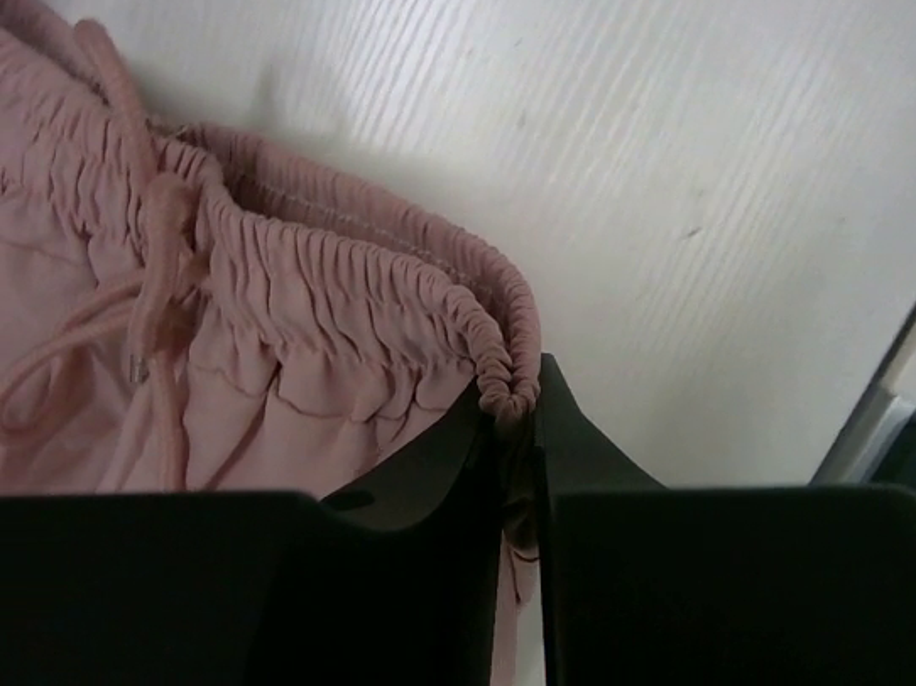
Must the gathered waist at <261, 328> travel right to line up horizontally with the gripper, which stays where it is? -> Yep.
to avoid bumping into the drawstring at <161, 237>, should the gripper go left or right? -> Right.
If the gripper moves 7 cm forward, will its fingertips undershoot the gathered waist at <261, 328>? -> Nope.
